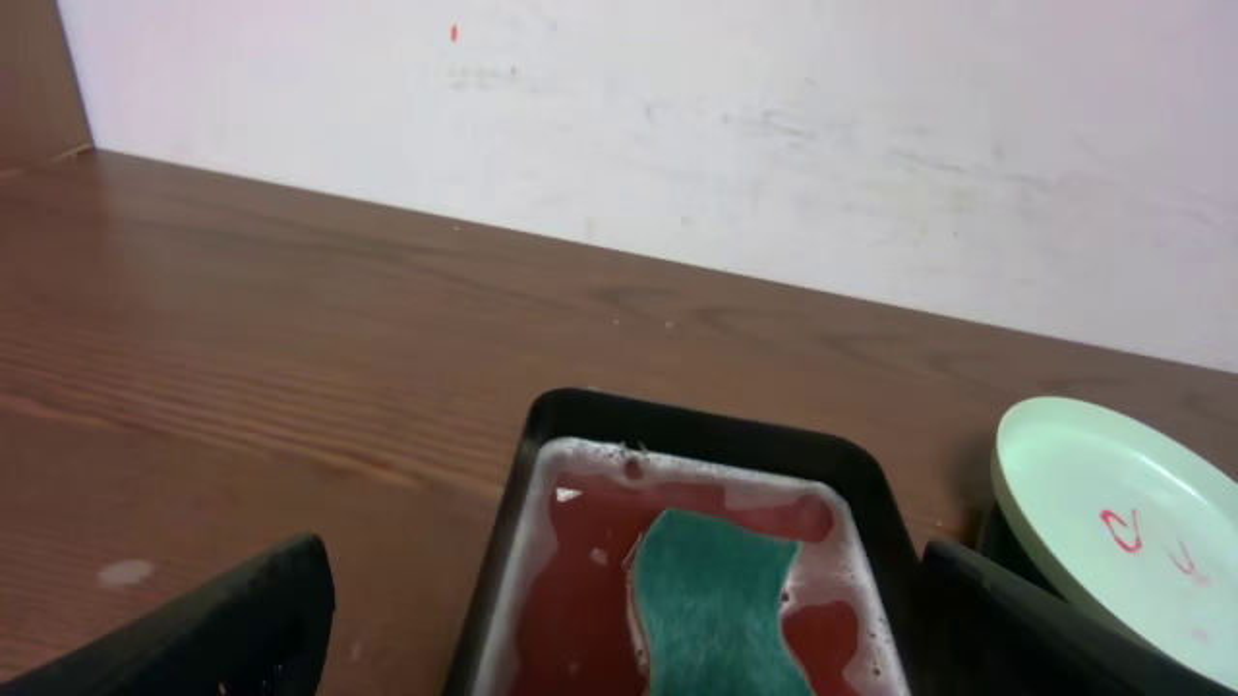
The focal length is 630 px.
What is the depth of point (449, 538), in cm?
29.2
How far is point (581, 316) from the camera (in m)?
0.49
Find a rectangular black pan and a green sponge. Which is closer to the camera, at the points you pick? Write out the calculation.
Rectangular black pan: at (579, 418), depth ~ 34.1 cm
Green sponge: at (716, 600), depth ~ 25.4 cm
Comparison: 25.4 < 34.1
Closer to the camera: green sponge
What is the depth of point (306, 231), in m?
0.54
